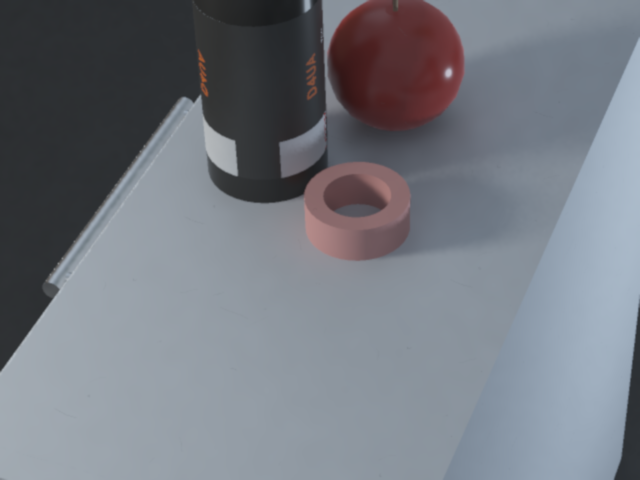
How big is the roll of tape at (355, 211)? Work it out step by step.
Real size ≈ 4.9 cm
Edges: (305, 211), (409, 211)
Apparent size = 409 - 305 = 104 px
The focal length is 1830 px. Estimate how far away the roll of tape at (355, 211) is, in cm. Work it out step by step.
Depth = focal length * real size / apparent size = 1830 * 4.9 / 104 = 86.2 cm
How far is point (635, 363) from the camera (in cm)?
140.5
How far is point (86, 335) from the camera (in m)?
0.823
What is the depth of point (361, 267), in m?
0.851
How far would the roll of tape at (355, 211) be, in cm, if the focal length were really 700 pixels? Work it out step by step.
Depth = focal length * real size / apparent size = 700 * 4.9 / 104 = 33.0 cm
